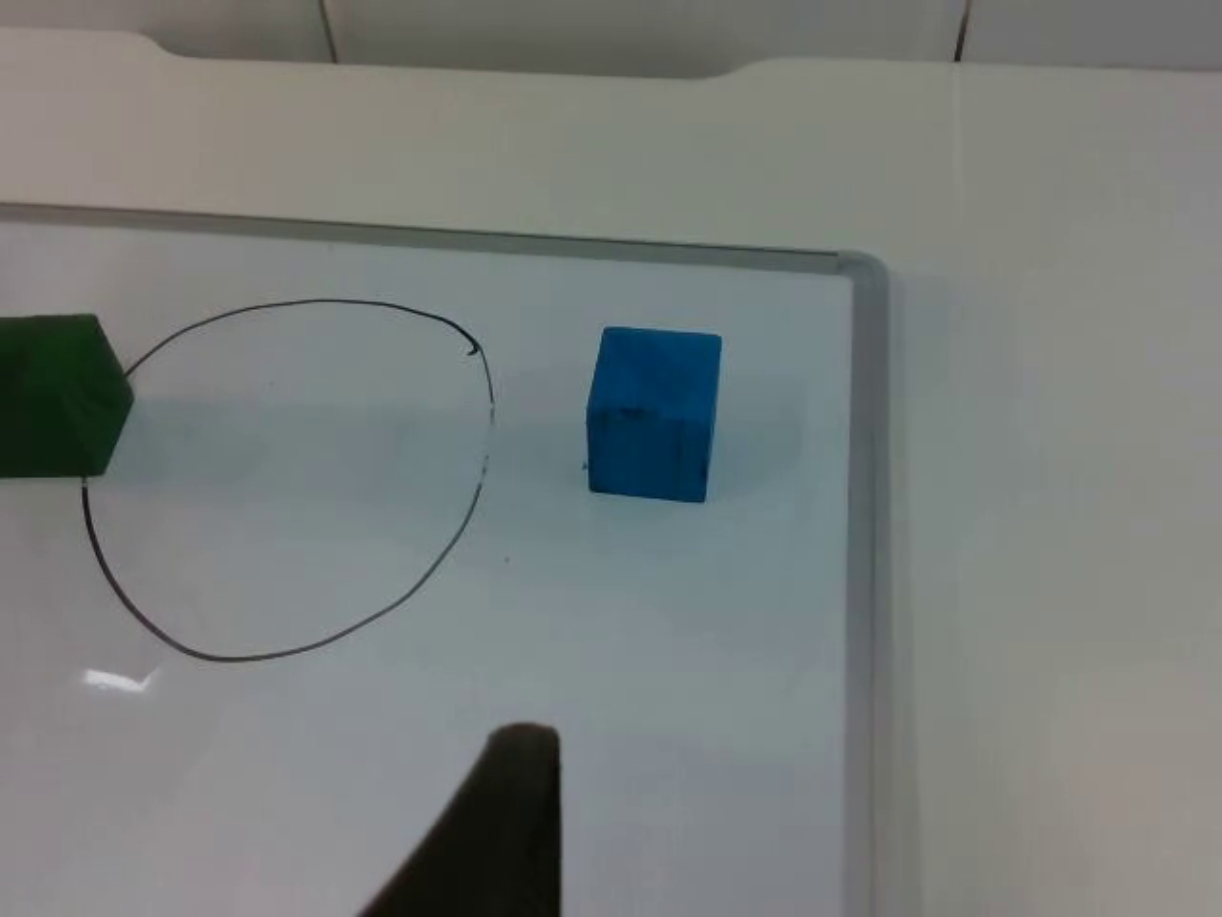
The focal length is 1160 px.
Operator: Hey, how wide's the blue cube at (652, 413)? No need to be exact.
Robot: roughly 2 in
